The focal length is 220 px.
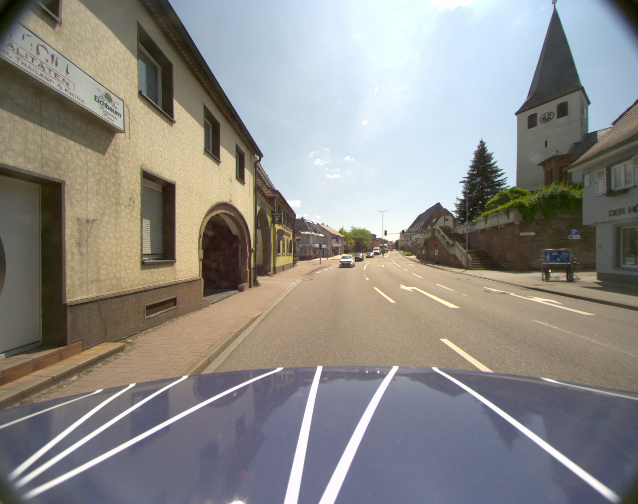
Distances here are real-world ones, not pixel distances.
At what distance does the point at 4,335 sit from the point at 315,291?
8358 millimetres

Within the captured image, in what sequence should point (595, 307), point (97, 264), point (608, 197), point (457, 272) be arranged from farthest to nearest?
point (457, 272) > point (608, 197) > point (595, 307) > point (97, 264)

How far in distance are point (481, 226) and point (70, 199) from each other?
29353mm

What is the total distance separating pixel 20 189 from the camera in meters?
2.56

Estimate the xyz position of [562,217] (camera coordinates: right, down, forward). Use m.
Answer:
(18.43, -2.81, 17.06)

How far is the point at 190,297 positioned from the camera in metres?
5.44

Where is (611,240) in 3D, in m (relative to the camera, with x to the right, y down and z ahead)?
(13.18, -0.64, 10.14)

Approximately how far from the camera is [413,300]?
307 inches

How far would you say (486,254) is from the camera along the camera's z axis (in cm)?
2316

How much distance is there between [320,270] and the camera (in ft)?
74.4

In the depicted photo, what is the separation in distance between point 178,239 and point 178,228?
9.4 inches

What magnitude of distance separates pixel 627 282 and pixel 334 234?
58581 millimetres

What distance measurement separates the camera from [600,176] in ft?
33.9

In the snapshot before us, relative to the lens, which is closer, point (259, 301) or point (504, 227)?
point (259, 301)

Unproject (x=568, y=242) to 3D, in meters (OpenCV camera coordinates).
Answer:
(18.60, -0.89, 16.76)

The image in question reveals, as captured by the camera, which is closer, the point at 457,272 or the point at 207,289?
the point at 207,289

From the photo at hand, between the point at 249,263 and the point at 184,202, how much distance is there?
492 cm

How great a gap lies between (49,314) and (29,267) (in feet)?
2.04

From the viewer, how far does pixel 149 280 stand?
13.9 ft

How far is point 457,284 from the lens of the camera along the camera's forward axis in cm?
1217

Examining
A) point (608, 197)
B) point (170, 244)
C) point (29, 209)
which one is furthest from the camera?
point (608, 197)

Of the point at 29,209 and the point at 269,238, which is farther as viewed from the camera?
the point at 269,238

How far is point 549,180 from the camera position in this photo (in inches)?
813
